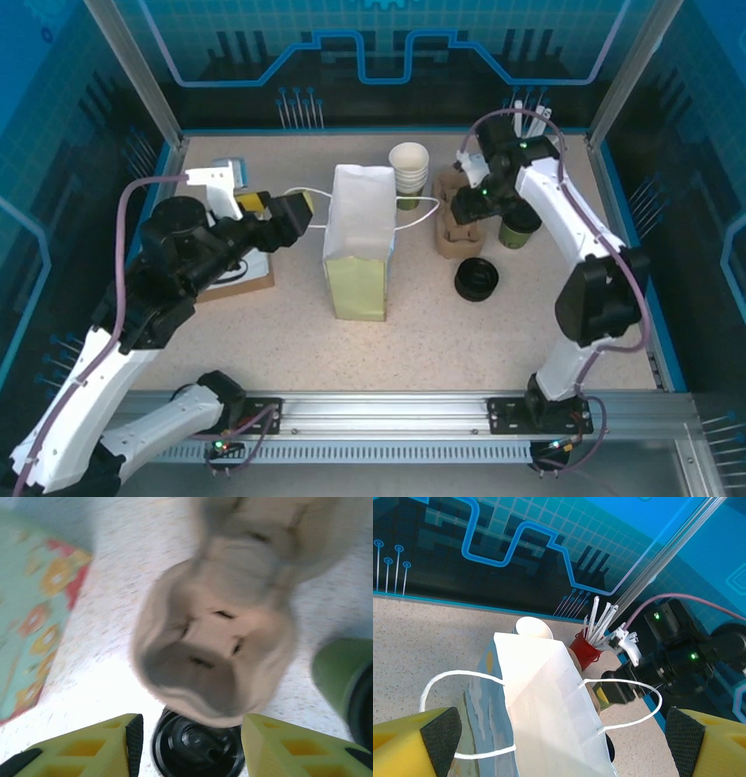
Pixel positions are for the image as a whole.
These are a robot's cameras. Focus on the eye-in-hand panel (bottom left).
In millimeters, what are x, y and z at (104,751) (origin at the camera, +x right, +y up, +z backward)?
(-23, -31, -62)

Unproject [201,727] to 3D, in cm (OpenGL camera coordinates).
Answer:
(1.4, -8.7, -22.5)

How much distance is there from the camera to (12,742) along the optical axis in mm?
309

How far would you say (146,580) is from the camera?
0.823ft

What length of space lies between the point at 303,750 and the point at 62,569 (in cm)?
23.6

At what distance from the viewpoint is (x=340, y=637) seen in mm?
234

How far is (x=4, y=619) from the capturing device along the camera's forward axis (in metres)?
0.179

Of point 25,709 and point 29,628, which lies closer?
point 29,628

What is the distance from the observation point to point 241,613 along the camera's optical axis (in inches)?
6.28

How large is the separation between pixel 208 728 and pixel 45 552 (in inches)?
8.44

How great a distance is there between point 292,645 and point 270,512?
96 millimetres

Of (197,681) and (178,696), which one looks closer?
(178,696)

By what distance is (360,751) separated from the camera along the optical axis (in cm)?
6.0

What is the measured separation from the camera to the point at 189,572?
0.155 metres

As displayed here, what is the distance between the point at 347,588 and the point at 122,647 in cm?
24.6

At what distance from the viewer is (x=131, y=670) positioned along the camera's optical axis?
270mm
